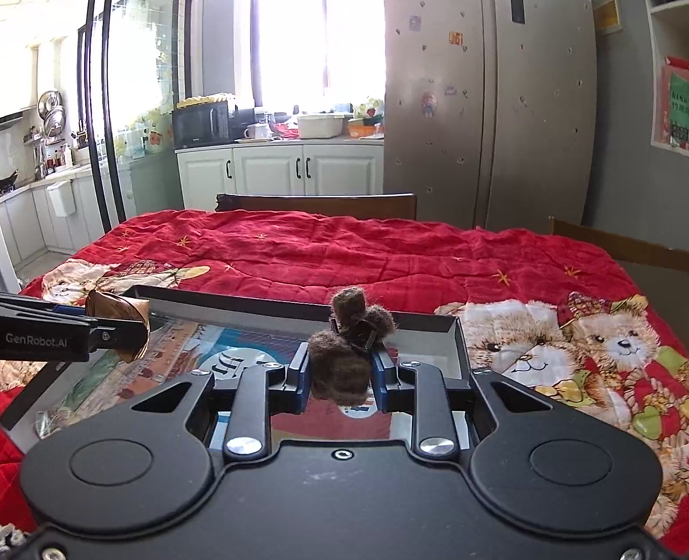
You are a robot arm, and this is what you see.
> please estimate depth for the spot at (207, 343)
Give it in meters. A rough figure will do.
0.27 m from the camera.
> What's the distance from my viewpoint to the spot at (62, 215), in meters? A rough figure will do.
Around 2.01 m.
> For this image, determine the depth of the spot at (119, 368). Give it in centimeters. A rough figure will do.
Its depth is about 24 cm.
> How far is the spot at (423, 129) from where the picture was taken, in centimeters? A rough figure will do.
117 cm from the camera.
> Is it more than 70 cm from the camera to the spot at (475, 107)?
yes
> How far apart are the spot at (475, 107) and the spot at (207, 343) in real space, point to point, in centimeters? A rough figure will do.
~125 cm
